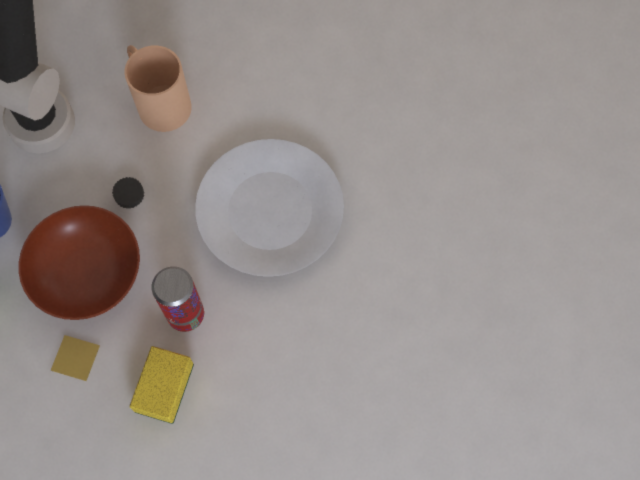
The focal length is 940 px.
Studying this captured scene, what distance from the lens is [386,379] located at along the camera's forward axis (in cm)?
128.8

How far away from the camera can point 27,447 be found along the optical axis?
1255 millimetres

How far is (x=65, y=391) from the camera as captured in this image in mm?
1281

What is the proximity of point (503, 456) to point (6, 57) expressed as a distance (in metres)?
0.838

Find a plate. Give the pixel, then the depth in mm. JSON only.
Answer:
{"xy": [269, 207], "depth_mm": 1370}

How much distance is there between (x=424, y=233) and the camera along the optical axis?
1.362m

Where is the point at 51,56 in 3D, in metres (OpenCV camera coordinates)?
(-0.415, -0.284, 1.461)

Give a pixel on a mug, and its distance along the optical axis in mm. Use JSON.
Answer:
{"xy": [157, 78], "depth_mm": 1418}

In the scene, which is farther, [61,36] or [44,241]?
[61,36]

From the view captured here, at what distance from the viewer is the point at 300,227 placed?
1360 millimetres

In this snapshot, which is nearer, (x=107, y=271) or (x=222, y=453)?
(x=222, y=453)

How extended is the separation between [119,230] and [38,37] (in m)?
0.367

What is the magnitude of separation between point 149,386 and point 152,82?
46.7cm

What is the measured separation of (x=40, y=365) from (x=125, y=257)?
0.187 meters

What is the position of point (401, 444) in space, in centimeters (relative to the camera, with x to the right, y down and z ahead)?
(10.9, 27.2, 125.8)

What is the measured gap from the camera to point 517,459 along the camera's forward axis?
1.252 metres

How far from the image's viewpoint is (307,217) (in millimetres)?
1365

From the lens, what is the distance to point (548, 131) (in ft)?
4.656

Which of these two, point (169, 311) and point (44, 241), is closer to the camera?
point (169, 311)
